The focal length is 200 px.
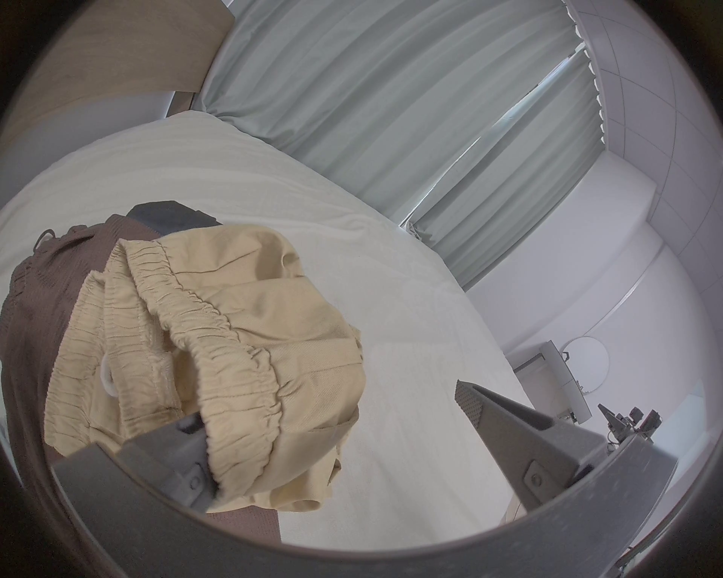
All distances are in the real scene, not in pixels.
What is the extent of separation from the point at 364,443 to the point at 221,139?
0.905 metres

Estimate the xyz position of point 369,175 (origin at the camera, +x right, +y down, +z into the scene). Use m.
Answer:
(0.048, -0.680, 1.060)

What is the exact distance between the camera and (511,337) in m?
1.871

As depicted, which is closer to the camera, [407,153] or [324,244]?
[324,244]

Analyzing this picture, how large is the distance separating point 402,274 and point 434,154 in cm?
89.9

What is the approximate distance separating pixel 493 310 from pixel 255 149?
2519 millimetres

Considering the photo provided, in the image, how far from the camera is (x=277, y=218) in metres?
0.395

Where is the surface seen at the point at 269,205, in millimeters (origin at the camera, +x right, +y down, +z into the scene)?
(-213, -195, 408)

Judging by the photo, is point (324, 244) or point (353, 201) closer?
point (324, 244)

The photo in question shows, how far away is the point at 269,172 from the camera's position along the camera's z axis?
1.761 ft

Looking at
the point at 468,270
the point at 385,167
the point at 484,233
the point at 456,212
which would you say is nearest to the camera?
the point at 385,167

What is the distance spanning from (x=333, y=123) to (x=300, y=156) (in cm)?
24.3

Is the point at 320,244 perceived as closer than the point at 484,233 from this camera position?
Yes

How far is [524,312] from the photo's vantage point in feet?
5.830

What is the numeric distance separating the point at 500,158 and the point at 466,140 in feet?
1.042

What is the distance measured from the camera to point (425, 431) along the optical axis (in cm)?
27.5

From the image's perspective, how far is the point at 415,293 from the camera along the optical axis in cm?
63.8

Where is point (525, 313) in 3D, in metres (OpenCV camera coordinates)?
(1.832, 0.270, 1.771)

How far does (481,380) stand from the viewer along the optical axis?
528 mm

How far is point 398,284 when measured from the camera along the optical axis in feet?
1.930

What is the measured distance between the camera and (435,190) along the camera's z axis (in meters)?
1.218

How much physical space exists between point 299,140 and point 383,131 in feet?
1.476

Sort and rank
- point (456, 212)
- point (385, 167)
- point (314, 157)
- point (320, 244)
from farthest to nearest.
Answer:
point (456, 212)
point (385, 167)
point (314, 157)
point (320, 244)
